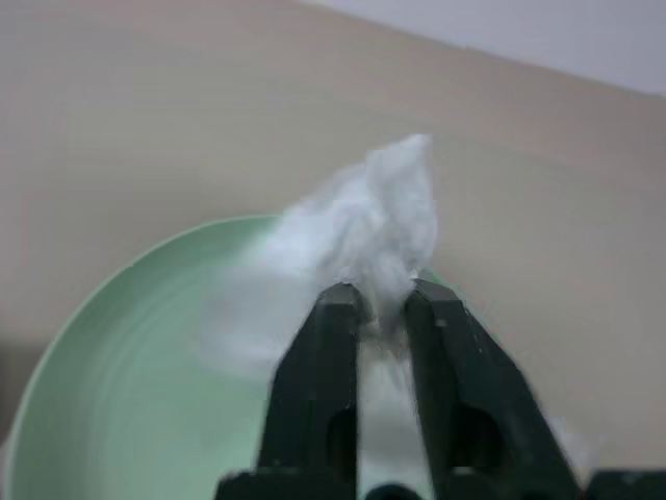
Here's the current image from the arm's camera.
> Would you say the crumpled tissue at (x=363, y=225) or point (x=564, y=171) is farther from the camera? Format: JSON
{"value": "point (x=564, y=171)"}
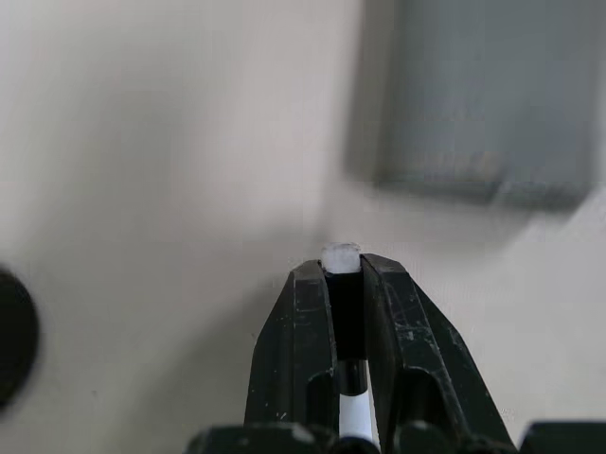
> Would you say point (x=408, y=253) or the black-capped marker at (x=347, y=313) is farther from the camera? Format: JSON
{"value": "point (x=408, y=253)"}
